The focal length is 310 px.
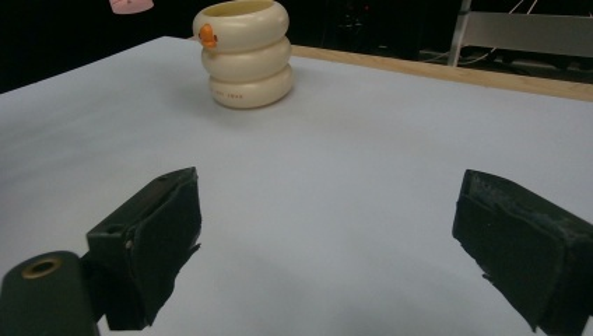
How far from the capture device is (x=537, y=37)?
4.222 ft

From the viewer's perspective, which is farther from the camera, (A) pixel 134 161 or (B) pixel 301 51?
(B) pixel 301 51

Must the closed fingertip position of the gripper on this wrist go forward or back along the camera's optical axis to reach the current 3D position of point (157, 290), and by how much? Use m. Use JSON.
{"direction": "back", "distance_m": 0.044}

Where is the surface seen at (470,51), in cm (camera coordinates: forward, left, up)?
(177.0, -102.3, 68.3)

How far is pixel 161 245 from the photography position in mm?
71

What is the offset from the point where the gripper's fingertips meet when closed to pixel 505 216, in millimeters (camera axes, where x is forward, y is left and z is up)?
(-40, -41, -5)

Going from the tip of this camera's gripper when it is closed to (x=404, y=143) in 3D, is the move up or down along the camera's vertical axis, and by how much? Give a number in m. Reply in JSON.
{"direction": "up", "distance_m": 0.028}

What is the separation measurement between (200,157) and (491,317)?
245 mm

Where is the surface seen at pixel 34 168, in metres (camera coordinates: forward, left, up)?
(0.295, 0.256, -0.001)

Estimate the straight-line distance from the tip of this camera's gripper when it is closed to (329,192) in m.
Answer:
0.124

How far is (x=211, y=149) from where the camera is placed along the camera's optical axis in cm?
29.4

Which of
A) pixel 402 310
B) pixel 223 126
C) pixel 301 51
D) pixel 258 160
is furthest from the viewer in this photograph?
pixel 301 51

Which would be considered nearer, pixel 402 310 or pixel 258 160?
pixel 402 310

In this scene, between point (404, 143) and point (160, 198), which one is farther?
point (404, 143)

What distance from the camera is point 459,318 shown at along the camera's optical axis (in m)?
0.156

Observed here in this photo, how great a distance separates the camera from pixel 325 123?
0.312m

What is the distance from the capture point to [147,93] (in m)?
0.412

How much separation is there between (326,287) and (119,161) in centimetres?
23.2

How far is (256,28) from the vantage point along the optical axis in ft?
0.969

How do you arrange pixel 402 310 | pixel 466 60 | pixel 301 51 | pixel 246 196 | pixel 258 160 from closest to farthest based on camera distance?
pixel 402 310
pixel 246 196
pixel 258 160
pixel 301 51
pixel 466 60

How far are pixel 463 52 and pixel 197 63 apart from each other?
5.823 ft

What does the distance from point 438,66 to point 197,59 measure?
0.377m

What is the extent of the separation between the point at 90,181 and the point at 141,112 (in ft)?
0.405

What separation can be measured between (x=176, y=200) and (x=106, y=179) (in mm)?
238

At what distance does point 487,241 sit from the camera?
0.257 feet

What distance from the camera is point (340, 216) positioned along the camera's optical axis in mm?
215

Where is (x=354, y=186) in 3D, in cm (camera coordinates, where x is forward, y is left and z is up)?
(23.7, -4.5, -1.5)
